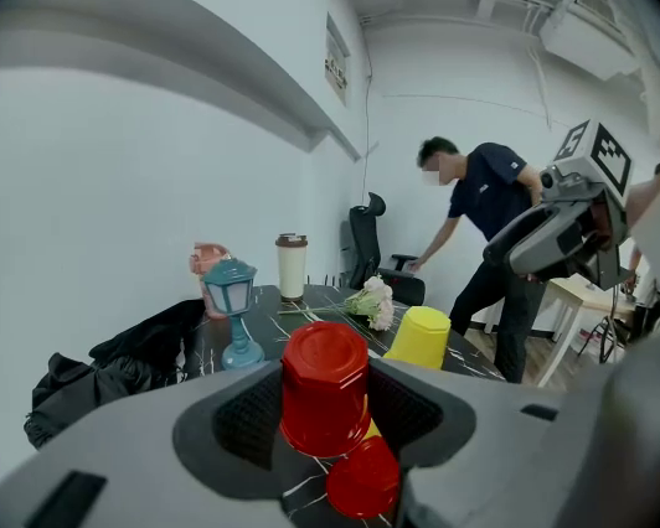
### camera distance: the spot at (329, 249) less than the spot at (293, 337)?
Nope

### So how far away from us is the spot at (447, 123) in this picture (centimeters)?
Approximately 125.2 centimeters

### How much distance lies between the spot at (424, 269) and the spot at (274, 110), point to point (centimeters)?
Approximately 163.0 centimeters

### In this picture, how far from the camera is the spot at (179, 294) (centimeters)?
Approximately 44.1 centimeters

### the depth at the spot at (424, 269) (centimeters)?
Approximately 162.1 centimeters

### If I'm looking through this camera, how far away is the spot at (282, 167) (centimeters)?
Approximately 81.6 centimeters

